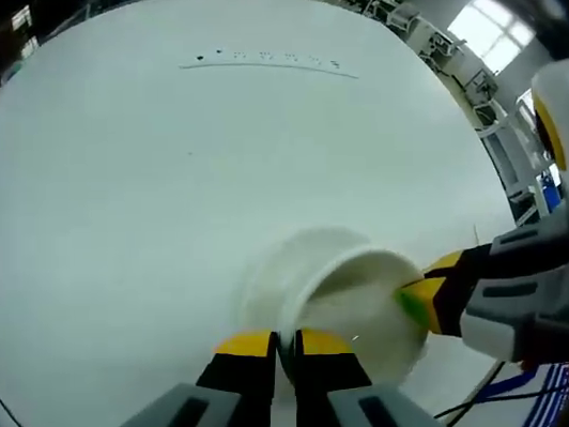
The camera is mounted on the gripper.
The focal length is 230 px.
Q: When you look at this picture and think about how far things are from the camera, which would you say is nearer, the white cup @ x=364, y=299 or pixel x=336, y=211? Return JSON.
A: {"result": "white cup @ x=364, y=299"}
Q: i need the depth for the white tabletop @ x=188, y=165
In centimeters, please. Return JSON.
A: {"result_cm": 20}
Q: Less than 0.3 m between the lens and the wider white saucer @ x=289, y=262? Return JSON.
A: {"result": true}
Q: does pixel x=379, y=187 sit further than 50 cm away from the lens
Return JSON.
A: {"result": false}
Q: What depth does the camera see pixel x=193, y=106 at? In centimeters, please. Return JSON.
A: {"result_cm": 23}
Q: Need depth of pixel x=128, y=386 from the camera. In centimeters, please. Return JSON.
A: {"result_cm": 11}
